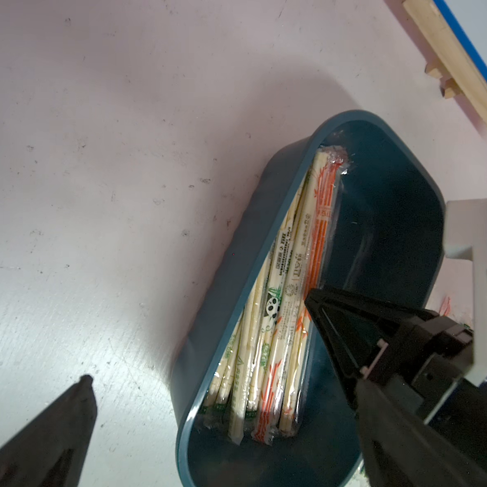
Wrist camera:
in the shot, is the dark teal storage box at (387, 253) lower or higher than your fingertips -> Higher.
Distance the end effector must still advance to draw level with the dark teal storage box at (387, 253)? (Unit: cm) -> Around 16.1 cm.
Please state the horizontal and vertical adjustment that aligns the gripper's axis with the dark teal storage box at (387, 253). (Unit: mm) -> 153 mm to the right / 34 mm down.
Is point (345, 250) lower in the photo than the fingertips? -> No.
